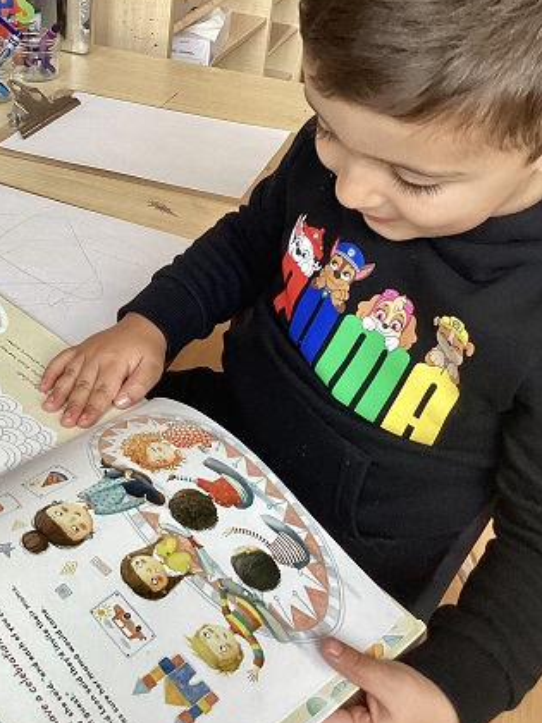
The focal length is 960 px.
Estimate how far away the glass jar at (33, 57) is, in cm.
118.2
